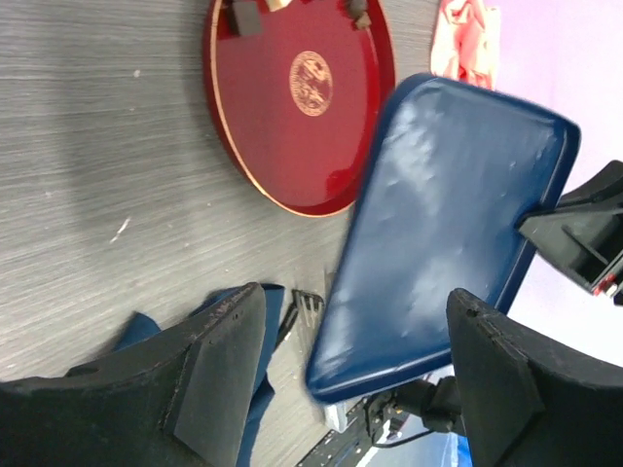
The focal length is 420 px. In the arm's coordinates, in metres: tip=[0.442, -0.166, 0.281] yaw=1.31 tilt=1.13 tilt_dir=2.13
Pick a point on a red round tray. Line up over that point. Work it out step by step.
Red round tray: at (302, 77)
Spot straight below the gripper: (56, 230)
Offset right in the image ~ 0.246 m
Offset up in the image ~ 0.146 m
Image right, in the arm's axes = (cos(yaw), sin(yaw)) = (cos(1.31), sin(1.31)) = (0.258, 0.966)
Image up, in the arm's axes = (-sin(yaw), cos(yaw)) = (-0.966, 0.258)
Move = offset right * image right + offset up * image up = 0.246 * (0.258, 0.966) + 0.146 * (-0.966, 0.258) = (-0.078, 0.275) m
New position = tip + move = (0.442, -0.166) + (-0.078, 0.275) = (0.364, 0.109) m
Distance to move = sqrt((-0.078)**2 + 0.275**2) = 0.286 m
Already lined up (within 0.02 m)? 0.286 >= 0.02, so no
